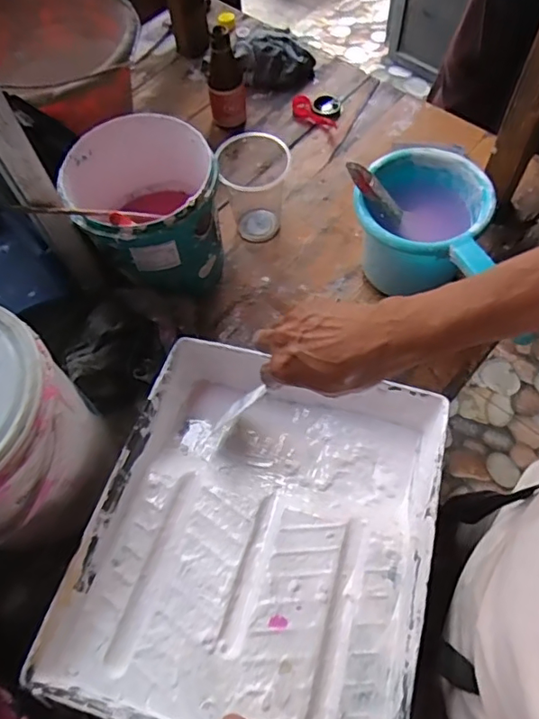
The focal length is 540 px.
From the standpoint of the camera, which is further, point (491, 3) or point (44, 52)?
point (491, 3)

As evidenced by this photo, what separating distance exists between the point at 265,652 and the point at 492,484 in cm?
98.2

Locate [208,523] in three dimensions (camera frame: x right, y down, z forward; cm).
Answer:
(-5.8, 15.7, 51.3)

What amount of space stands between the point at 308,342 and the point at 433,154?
0.344m

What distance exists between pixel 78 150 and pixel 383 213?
342 millimetres

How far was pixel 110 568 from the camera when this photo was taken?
1.623ft

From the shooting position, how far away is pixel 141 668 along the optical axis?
0.445m

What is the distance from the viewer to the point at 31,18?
75.1 cm

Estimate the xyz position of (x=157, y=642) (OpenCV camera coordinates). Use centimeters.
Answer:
(-9.5, 24.0, 45.4)

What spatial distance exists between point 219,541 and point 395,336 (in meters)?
0.269

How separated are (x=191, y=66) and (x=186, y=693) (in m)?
0.880

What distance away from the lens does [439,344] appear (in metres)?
0.354

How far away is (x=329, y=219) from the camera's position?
0.730 meters

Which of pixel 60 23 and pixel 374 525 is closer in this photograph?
pixel 374 525

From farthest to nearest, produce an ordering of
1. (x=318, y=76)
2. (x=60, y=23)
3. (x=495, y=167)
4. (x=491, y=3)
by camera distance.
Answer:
(x=491, y=3), (x=318, y=76), (x=60, y=23), (x=495, y=167)

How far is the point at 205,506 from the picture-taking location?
524 millimetres

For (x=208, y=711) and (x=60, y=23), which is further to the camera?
(x=60, y=23)

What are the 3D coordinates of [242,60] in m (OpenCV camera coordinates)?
(-0.041, -0.463, 0.833)

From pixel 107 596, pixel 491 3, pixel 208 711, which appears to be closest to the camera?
pixel 208 711

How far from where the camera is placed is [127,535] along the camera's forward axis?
0.510 metres

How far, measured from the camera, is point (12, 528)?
1.547 feet

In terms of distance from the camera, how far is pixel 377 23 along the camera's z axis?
2.175 meters

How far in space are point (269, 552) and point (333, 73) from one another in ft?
2.461
